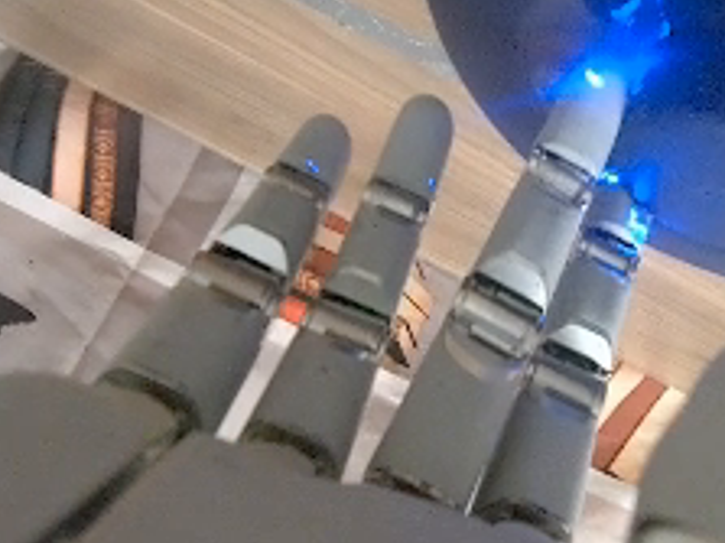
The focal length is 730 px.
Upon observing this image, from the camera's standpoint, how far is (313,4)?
317 millimetres

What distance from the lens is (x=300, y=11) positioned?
1.075 feet

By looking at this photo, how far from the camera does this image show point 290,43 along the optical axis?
35.5 cm

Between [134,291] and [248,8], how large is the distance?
27.3 cm

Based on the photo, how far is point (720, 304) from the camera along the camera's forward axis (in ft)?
1.174

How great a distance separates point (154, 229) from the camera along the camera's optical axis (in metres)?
0.578

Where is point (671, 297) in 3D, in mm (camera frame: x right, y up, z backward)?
(174, -13, -381)

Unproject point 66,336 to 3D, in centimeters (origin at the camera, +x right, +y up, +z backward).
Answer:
(-20.2, -4.4, -56.2)

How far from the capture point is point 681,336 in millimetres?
424

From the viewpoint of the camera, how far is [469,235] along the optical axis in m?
0.453

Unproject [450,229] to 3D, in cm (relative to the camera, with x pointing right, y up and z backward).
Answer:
(5.9, 2.4, -45.9)

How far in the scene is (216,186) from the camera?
22.86 inches

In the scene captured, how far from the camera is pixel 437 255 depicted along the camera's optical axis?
0.514m
